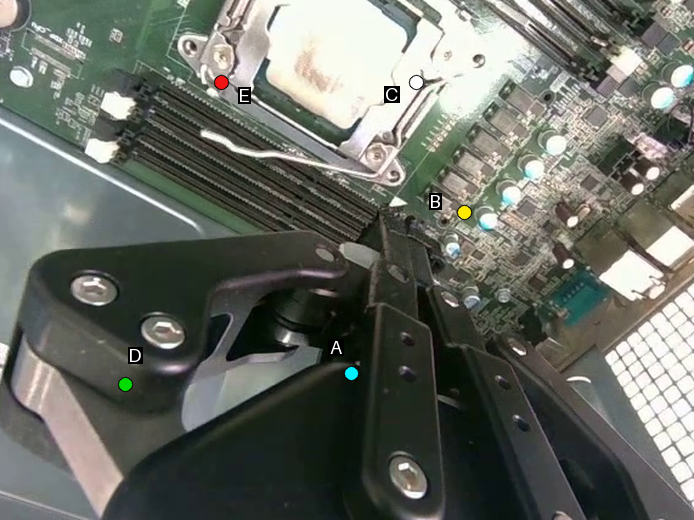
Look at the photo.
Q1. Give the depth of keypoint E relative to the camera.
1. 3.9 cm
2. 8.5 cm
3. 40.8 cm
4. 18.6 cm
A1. 4.

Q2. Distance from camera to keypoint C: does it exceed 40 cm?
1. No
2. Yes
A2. 1.

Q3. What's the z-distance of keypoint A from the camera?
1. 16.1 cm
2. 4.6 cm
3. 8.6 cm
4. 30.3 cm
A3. 3.

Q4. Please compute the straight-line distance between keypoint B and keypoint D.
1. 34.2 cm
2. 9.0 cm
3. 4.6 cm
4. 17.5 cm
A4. 4.

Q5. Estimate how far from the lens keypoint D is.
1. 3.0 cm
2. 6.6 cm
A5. 2.

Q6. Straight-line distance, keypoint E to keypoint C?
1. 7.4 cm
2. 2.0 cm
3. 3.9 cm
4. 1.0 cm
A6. 1.

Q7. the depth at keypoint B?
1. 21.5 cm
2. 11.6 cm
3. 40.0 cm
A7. 1.

